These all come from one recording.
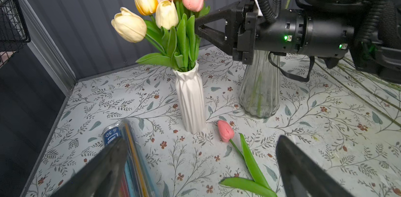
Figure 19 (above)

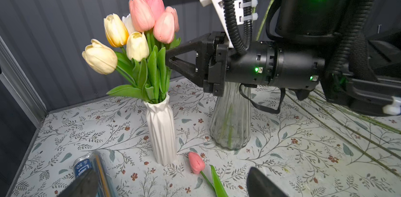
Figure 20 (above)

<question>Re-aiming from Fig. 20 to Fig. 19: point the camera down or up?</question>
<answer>down</answer>
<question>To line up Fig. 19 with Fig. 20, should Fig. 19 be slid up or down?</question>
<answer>down</answer>
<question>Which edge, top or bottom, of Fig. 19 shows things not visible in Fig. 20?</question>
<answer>bottom</answer>
